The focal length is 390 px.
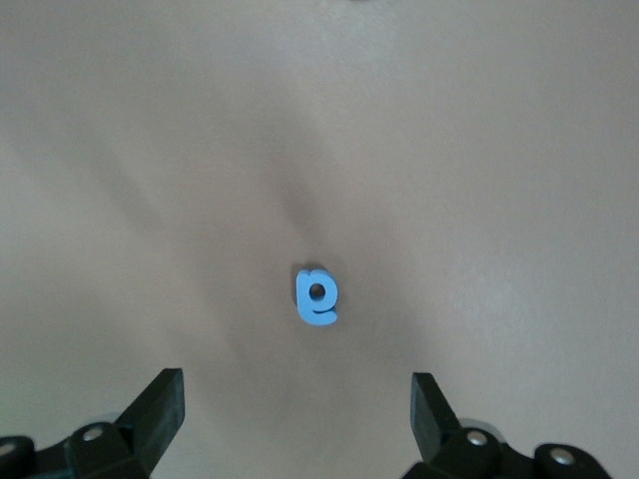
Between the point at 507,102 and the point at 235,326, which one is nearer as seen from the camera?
the point at 507,102

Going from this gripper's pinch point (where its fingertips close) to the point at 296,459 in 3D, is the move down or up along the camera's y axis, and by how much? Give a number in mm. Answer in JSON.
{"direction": "down", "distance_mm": 90}

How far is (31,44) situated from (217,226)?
130 millimetres

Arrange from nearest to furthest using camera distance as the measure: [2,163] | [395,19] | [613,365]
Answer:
[395,19] → [2,163] → [613,365]

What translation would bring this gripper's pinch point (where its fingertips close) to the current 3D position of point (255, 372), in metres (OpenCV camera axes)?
(-0.033, 0.021, 0.086)

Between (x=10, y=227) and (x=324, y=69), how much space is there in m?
0.202

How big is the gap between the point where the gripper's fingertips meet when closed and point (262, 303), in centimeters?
8.0

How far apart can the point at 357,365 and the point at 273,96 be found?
0.169 m

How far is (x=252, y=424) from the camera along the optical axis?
26.3cm

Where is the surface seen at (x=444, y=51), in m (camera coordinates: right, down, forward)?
(0.061, -0.096, 0.192)

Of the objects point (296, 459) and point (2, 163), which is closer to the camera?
point (2, 163)

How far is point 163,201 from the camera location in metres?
0.218

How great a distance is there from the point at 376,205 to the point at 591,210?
12.0 centimetres

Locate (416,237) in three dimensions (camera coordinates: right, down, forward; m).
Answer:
(0.054, -0.004, 0.221)

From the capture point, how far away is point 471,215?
21.7cm

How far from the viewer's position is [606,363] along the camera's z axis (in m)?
0.243

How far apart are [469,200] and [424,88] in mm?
65

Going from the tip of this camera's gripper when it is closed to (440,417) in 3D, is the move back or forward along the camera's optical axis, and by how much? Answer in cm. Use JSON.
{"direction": "back", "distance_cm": 4.8}

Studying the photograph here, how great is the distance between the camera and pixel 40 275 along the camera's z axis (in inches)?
9.20

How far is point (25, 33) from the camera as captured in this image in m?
0.195

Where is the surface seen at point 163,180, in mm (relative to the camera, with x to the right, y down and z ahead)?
(-89, -35, 215)

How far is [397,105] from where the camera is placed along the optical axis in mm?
201

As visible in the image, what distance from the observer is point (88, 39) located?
0.639 ft

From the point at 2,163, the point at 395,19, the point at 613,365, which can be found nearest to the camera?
the point at 395,19

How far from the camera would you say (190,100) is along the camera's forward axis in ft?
0.663

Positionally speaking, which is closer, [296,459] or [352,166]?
[352,166]

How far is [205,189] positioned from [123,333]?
11.1 cm
